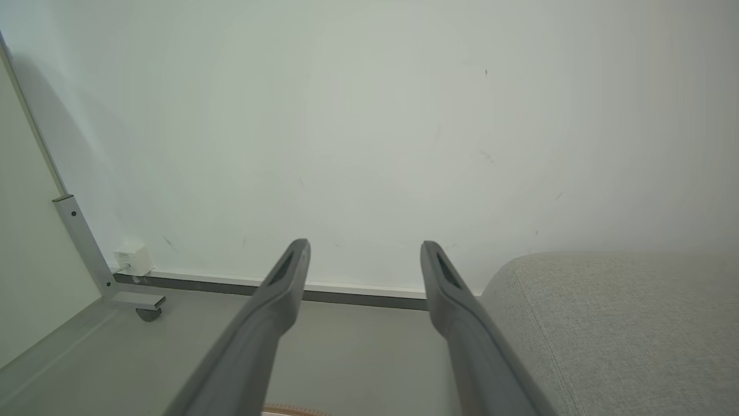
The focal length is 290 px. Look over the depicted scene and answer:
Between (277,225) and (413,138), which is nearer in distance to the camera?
(413,138)

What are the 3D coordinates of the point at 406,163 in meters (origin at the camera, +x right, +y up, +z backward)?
(0.083, 0.150, -0.630)

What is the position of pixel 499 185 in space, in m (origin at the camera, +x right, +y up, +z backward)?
(0.283, 0.098, -0.613)

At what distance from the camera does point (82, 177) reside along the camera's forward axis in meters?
0.82

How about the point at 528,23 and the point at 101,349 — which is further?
the point at 101,349

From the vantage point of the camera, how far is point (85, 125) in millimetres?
735

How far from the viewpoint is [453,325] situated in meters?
0.08

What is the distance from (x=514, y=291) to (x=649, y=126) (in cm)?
44.9

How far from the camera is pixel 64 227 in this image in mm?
686

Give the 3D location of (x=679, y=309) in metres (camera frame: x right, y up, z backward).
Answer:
(0.321, -0.081, -0.275)

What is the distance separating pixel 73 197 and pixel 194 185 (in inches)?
11.45

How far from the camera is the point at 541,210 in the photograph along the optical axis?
24.39 inches

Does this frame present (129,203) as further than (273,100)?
Yes

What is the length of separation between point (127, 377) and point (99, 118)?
26.12 inches

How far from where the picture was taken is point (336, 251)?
2.522ft

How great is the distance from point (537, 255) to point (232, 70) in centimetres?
69.8

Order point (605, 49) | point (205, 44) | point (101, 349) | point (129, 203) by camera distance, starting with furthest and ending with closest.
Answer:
1. point (129, 203)
2. point (101, 349)
3. point (205, 44)
4. point (605, 49)

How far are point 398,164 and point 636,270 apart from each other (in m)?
0.44

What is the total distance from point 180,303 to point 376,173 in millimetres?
744

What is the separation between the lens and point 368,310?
2.679 ft

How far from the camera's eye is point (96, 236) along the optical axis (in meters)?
0.91

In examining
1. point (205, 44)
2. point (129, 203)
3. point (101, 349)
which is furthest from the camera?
point (129, 203)

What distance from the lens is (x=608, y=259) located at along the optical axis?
1.236 feet
